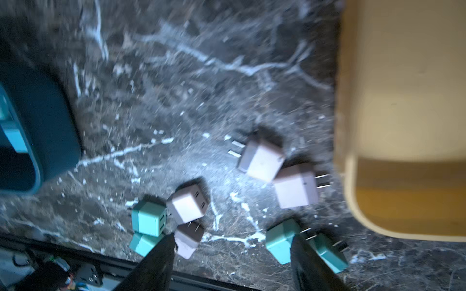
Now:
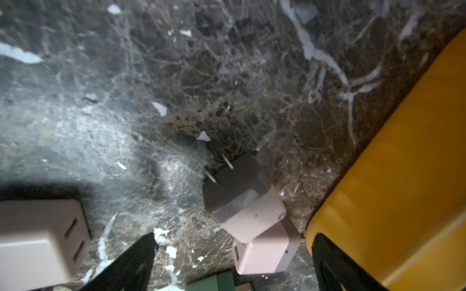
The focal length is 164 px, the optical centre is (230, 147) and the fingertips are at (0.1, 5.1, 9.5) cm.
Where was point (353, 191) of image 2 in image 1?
[339, 121]
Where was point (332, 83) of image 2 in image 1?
[275, 71]
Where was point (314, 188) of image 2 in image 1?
[320, 134]
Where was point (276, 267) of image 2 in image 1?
[306, 198]
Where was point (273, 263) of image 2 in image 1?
[301, 195]
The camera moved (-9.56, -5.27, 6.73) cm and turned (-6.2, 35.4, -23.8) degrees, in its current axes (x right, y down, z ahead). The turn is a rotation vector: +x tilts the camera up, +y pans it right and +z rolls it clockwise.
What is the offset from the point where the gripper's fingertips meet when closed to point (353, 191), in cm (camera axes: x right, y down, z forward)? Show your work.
Same point in image 1: (339, 121)
Lens distortion: small
With the camera's turn undone = (339, 121) rotated by (6.2, -35.4, 23.8) degrees = (232, 129)
Parallax in x = 232 - 353 = -121 px
Pixels from centre = 232 - 230 = 2 px
Depth = (focal length · move right - pixels from centre · move ahead) / parallax = (164 · (-9.56) - 2 · 6.73) / (-121) = (-1567.84 - 13.46) / (-121) = -1581.3 / (-121) = 13.1 cm
Right of the camera ≈ 9.9 cm
Down from the camera ≈ 3.3 cm
Offset = (right, down, depth) - fingertips = (9.9, 3.3, 13.1) - (0.1, 5.1, 9.5) = (9.8, -1.8, 3.6) cm
Between the fingers? no
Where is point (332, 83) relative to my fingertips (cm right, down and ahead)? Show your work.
Same point in image 1: (275, 71)
Lens distortion: small
With the camera's turn undone = (275, 71) rotated by (6.2, -35.4, 23.8) degrees = (205, 56)
Parallax in x = 205 - 332 = -127 px
Pixels from centre = 205 - 230 = -25 px
Depth = (focal length · move right - pixels from centre · move ahead) / parallax = (164 · (-9.56) - (-25) · 6.73) / (-127) = (-1567.84 - (-168.25)) / (-127) = -1399.59 / (-127) = 11.0 cm
Right of the camera ≈ 6.9 cm
Down from the camera ≈ -4.1 cm
Offset = (right, down, depth) - fingertips = (6.9, -4.1, 11.0) - (0.1, 5.1, 9.5) = (6.8, -9.2, 1.5) cm
Between the fingers? no
